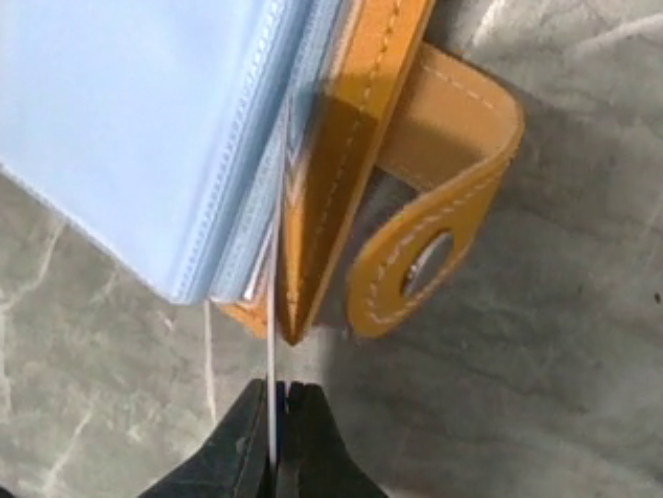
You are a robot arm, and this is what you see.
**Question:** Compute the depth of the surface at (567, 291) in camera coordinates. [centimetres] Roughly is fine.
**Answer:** 14 centimetres

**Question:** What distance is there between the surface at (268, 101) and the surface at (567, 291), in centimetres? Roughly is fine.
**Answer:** 5 centimetres

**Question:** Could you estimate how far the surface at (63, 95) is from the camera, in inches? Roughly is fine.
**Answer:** 6 inches

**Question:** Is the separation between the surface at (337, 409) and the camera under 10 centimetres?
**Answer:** no

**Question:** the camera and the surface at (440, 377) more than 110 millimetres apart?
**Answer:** yes

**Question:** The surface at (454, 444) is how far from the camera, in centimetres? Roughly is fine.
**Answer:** 16 centimetres

